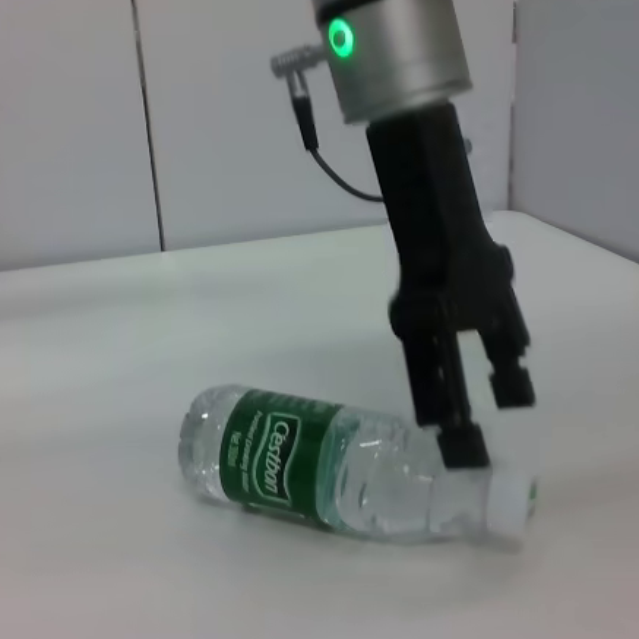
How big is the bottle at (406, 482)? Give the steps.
Physical size ≈ 17.7 cm
Opposite edges: (182, 432), (531, 510)
Size in pixels = √((531 - 182)² + (510 - 432)²) = 358 px
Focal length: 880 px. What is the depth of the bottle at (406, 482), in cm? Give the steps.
Distance from the camera = focal length · physical size / size in pixels = 880 · 17.7 / 358 = 43.5 cm
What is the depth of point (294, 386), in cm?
60.8
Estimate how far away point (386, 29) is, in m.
0.368
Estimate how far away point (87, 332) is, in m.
0.720
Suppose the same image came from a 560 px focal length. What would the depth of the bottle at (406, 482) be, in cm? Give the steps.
Distance from the camera = focal length · physical size / size in pixels = 560 · 17.7 / 358 = 27.7 cm
